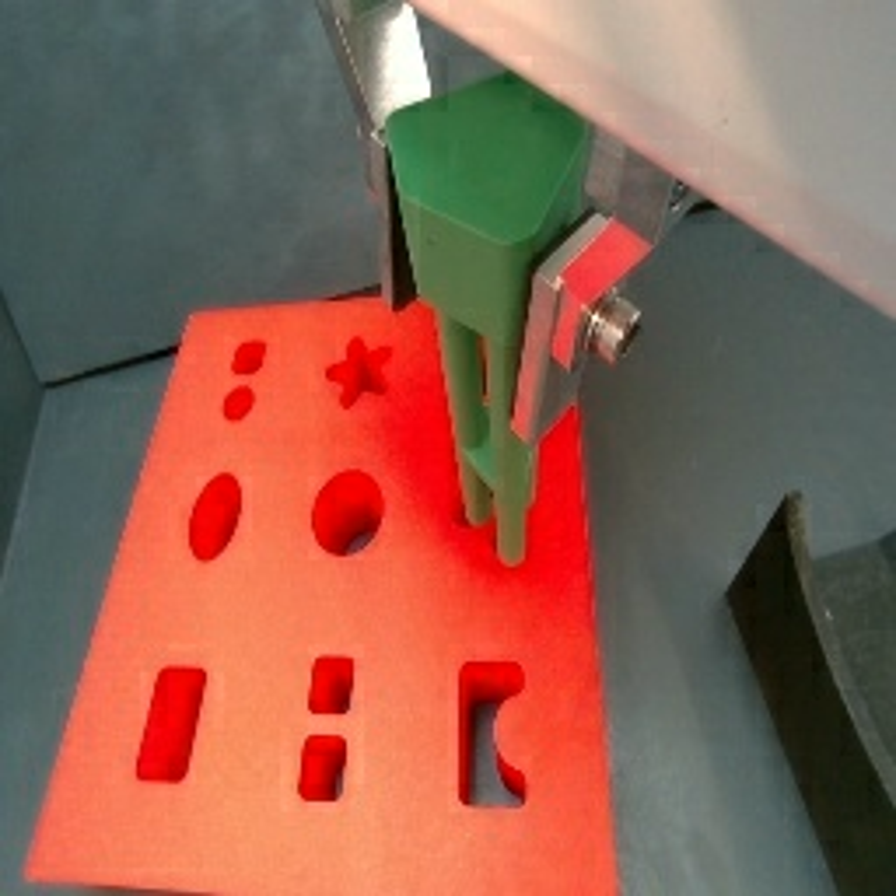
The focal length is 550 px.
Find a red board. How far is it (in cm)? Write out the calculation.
Pixel: (299, 631)
Edges: (106, 596), (589, 596)
Span in pixels = 589 - 106 = 483 px
True span ≈ 22.7 cm
Depth = focal length · true span / span in pixels = 550 · 22.7 / 483 = 25.8 cm
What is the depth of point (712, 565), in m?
0.284
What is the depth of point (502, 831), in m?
0.201
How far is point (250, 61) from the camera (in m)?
0.358
